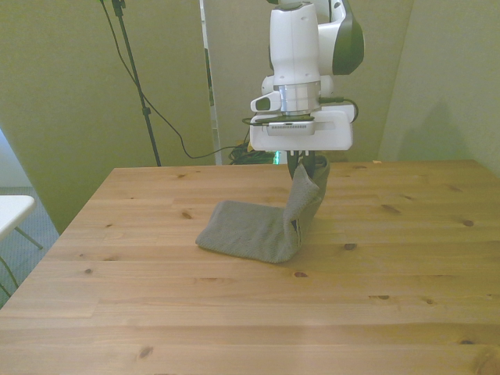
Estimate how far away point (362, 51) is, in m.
0.58
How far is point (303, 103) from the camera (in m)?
0.54
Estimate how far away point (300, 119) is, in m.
0.56
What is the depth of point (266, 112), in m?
0.58
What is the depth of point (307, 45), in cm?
51.0
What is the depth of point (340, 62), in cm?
58.2
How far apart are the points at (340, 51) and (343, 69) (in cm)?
3.7
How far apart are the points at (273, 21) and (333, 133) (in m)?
0.22
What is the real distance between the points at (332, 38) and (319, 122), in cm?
15.7
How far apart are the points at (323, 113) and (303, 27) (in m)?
0.14
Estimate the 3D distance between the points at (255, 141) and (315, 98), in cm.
14.6
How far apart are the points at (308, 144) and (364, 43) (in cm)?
21.3
